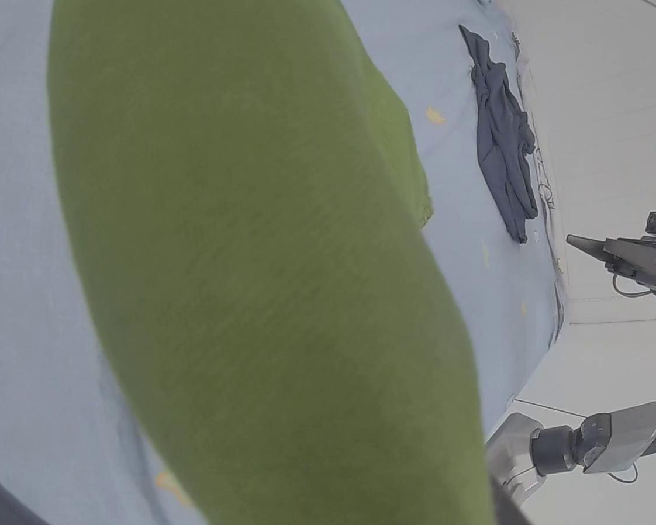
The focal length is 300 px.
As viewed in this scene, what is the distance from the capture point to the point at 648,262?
240mm

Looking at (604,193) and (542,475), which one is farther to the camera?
(604,193)

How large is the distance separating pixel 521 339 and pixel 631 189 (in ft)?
1.89

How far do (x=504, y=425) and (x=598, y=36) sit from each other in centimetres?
114.9

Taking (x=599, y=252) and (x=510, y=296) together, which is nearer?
(x=599, y=252)

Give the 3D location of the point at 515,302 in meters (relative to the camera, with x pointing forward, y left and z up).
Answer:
(0.509, -0.353, -0.086)

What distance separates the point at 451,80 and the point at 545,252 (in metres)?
0.56

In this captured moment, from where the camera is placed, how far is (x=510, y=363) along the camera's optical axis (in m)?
0.48

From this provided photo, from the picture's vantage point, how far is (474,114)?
459 mm

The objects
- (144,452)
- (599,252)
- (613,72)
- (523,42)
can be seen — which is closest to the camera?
(144,452)

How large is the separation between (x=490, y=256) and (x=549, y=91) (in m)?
0.76

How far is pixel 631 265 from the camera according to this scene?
0.865ft

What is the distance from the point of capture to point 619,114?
55.5cm

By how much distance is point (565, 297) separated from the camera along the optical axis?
72.9 cm

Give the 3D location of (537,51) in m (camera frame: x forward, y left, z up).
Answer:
(0.724, -0.707, 0.720)

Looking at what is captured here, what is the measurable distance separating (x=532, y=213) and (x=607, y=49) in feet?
2.33

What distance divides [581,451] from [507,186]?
485 millimetres

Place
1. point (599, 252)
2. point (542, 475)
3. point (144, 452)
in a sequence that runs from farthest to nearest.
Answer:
1. point (542, 475)
2. point (599, 252)
3. point (144, 452)

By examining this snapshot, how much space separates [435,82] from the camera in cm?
37.2

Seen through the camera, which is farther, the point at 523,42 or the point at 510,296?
the point at 523,42

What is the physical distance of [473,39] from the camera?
0.50 metres

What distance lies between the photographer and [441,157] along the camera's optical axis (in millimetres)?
361

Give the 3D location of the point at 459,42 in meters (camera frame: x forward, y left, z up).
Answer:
(0.457, -0.248, 0.429)
